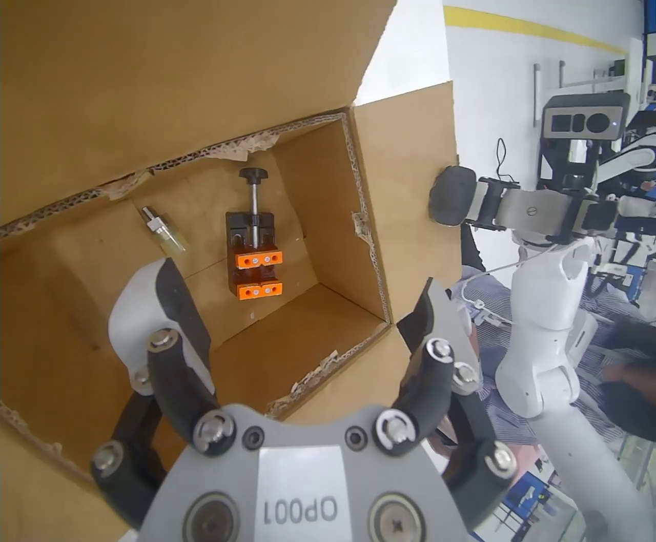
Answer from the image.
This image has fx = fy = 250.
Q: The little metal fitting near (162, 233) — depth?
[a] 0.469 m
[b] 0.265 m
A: [b] 0.265 m
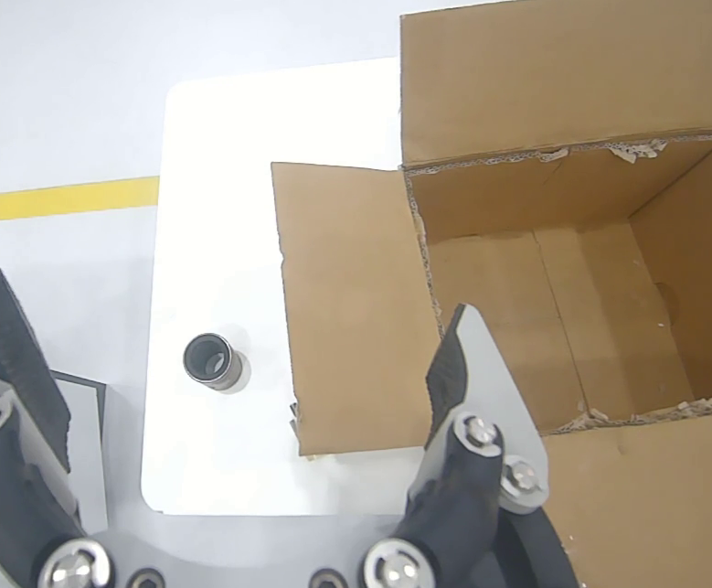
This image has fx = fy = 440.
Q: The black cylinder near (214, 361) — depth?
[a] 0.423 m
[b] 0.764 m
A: [a] 0.423 m
